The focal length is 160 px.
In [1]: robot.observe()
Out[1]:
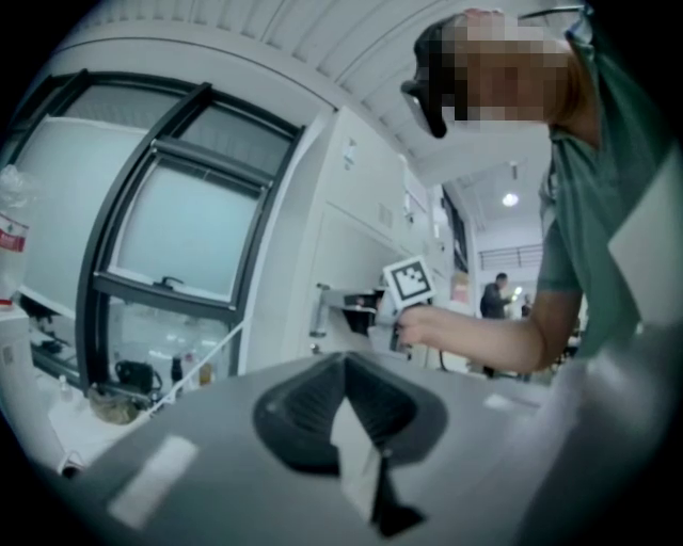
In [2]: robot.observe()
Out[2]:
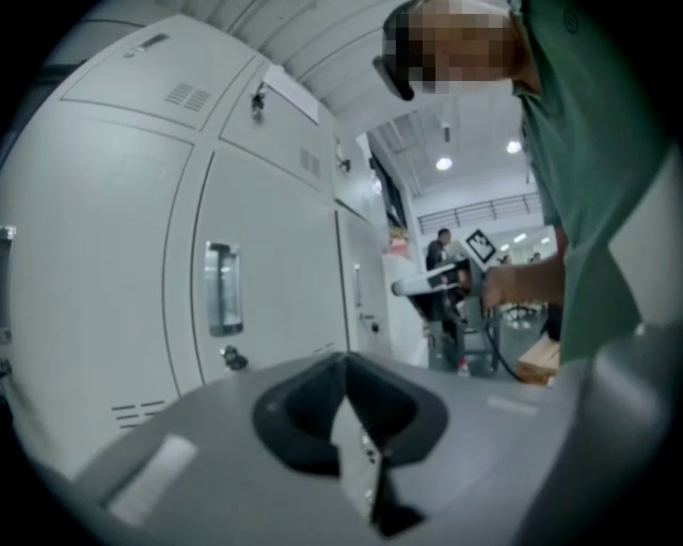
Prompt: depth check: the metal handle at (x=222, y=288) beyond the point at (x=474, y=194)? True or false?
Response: false

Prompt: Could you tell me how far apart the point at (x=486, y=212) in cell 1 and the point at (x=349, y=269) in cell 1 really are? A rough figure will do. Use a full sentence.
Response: Between the point at (x=486, y=212) in cell 1 and the point at (x=349, y=269) in cell 1, the distance is 24 feet.

